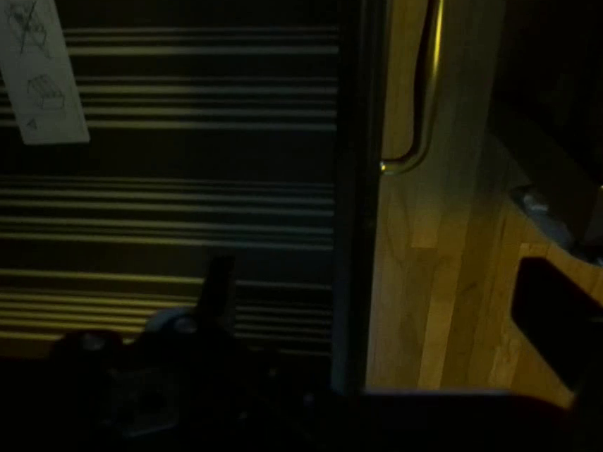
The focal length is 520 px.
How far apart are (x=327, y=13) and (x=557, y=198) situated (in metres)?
0.60

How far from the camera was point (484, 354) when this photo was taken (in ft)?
4.71

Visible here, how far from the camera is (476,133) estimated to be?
1.14 metres

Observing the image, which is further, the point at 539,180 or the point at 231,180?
the point at 539,180

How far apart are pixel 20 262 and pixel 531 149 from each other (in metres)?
0.78

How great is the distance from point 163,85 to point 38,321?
0.24m

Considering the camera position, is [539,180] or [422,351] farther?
[422,351]

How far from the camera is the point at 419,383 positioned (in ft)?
4.94

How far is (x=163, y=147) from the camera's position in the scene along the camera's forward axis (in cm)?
34.0

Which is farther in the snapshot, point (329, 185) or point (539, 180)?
point (539, 180)

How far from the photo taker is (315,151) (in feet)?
1.09

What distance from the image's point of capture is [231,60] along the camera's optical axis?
1.013 feet

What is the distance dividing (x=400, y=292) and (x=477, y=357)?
303 millimetres

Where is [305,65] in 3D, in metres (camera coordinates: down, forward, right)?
(-0.096, 0.307, 0.002)

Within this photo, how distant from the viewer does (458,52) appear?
1066 mm

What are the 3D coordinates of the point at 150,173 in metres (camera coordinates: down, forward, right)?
(-0.036, 0.350, -0.104)

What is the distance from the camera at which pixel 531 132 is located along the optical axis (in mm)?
870
